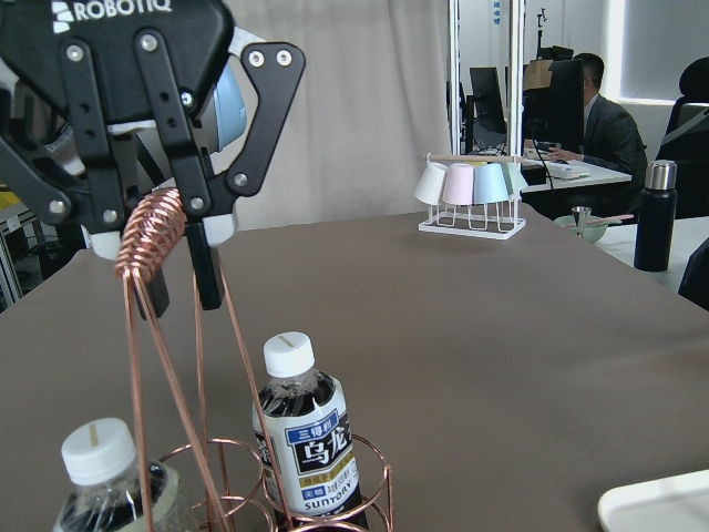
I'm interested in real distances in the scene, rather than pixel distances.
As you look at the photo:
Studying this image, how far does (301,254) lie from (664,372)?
0.77 m

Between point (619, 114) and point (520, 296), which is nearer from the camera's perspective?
point (520, 296)

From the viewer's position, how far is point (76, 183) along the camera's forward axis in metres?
0.20

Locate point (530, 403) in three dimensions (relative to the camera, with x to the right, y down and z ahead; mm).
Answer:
(201, 161, 590)

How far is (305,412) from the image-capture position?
312 mm

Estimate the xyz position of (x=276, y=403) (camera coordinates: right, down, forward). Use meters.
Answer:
(-0.049, 0.086, 0.317)

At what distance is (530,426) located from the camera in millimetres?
553

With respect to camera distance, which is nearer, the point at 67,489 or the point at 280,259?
the point at 67,489

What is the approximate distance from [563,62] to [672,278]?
120.0 centimetres

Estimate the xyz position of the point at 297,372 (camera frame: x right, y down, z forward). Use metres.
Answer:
(-0.036, 0.067, 0.317)

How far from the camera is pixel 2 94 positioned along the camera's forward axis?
178mm

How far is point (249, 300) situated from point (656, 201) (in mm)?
893

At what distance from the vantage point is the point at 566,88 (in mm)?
1999

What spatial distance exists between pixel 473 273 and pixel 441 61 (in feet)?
3.83

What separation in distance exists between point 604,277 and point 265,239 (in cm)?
80.2

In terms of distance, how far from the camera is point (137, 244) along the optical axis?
174mm

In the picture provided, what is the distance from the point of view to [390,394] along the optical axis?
63.4 cm

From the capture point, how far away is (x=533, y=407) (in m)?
0.58

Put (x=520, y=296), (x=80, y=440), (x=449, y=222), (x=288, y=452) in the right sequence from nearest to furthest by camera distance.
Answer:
(x=80, y=440), (x=288, y=452), (x=520, y=296), (x=449, y=222)

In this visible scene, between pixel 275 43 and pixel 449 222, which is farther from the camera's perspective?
pixel 449 222

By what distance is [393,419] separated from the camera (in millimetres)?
586

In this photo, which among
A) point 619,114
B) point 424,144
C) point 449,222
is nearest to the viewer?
point 449,222

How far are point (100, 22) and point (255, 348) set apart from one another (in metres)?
0.64
